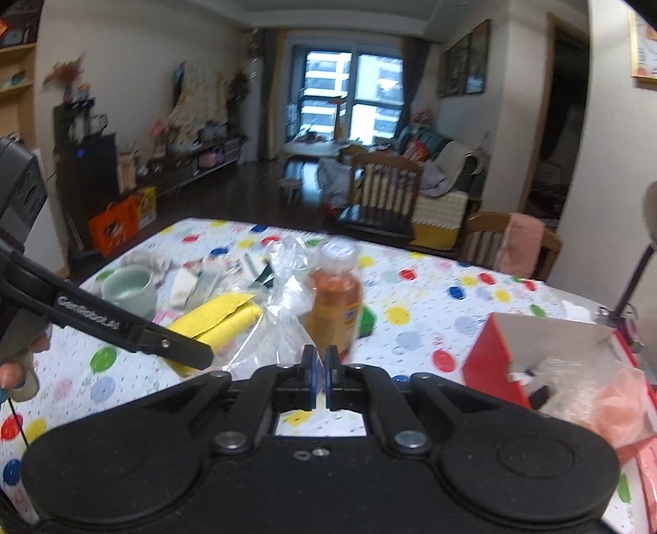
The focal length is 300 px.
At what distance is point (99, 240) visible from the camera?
1.89 metres

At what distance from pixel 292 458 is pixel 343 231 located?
1677 millimetres

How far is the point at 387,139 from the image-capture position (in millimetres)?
4451

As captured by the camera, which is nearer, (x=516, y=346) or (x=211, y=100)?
(x=516, y=346)

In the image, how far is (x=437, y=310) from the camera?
1.728 ft

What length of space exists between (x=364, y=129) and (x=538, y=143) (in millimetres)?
3446

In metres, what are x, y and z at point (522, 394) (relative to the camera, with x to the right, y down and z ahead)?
(0.198, 0.113, 0.240)

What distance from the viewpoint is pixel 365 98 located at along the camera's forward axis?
14.176 feet

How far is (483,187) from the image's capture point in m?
1.90

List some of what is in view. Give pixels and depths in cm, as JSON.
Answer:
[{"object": "orange drink bottle", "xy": [334, 295], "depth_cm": 29.1}, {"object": "sponge", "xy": [217, 320], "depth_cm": 21.0}]

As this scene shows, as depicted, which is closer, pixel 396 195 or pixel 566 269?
pixel 566 269

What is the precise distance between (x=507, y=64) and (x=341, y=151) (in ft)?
7.79

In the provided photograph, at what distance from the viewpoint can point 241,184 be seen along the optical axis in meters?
3.60

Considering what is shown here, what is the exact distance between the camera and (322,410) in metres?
0.34

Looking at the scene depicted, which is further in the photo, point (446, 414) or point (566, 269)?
point (566, 269)

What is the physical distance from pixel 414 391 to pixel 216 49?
480.9 centimetres

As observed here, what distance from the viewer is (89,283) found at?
0.50 m

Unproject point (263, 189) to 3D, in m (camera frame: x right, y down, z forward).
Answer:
(-0.681, -1.053, 3.437)
